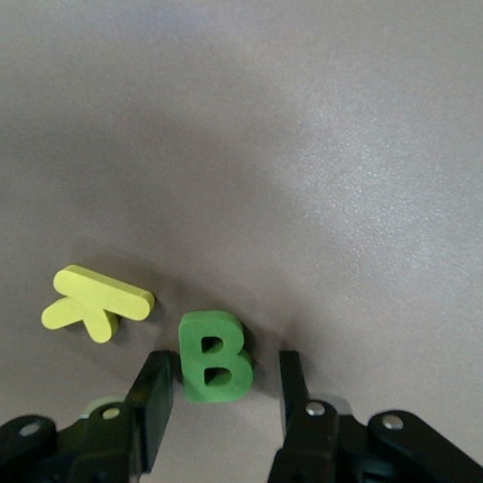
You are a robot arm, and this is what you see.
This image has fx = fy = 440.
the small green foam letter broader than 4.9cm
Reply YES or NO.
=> NO.
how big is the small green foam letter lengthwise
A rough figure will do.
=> 3cm.
